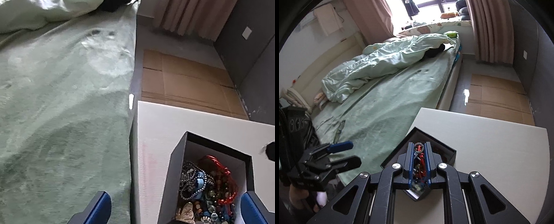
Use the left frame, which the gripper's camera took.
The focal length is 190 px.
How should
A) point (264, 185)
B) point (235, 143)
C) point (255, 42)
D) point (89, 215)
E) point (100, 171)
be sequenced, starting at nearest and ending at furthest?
point (89, 215) → point (100, 171) → point (264, 185) → point (235, 143) → point (255, 42)

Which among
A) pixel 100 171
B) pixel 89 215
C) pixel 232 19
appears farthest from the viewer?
pixel 232 19

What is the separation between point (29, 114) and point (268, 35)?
1.28m

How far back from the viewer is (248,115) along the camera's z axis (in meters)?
1.07

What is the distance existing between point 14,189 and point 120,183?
5.55 inches

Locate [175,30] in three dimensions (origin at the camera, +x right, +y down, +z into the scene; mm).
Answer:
(292, -705, 1532)

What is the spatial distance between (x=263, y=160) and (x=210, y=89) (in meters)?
0.93

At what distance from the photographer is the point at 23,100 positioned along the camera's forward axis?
284 mm

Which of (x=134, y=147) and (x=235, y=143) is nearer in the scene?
(x=134, y=147)

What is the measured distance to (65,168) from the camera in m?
0.23

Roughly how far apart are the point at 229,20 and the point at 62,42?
4.999 ft

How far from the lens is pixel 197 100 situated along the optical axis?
1066 millimetres

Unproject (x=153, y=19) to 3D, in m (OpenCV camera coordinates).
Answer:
(0.104, -0.824, 1.577)

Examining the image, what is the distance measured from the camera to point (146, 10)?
5.049 ft

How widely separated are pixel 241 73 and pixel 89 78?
1187 mm

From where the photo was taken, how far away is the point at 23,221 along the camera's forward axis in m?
0.17

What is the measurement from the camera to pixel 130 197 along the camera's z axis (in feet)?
0.79

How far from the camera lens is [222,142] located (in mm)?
308

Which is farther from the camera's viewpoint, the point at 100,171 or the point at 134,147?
the point at 134,147

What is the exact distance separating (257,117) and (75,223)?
1.17 metres

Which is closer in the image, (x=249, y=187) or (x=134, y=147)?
(x=249, y=187)

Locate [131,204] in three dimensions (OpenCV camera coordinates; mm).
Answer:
(-11, 119, 232)

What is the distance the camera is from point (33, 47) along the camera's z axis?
0.40 metres
